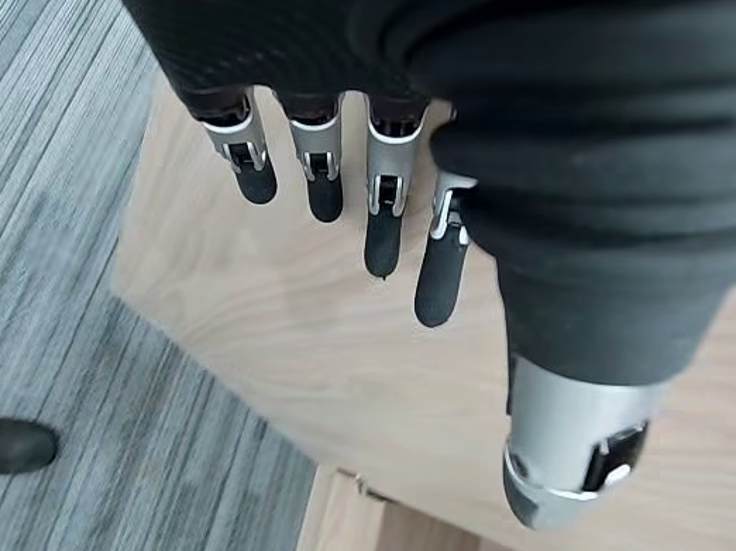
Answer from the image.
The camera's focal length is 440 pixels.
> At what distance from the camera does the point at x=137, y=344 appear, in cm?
Approx. 61.7 centimeters.
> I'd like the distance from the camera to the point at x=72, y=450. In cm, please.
Approx. 54.7 centimeters.
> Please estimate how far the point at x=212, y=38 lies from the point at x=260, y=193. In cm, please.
Approx. 10.1 centimeters.
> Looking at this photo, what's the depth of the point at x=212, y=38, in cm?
Approx. 7.8 centimeters.
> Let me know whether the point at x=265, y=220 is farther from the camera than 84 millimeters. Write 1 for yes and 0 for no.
1
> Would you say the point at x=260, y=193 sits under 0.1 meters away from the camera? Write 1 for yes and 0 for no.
0
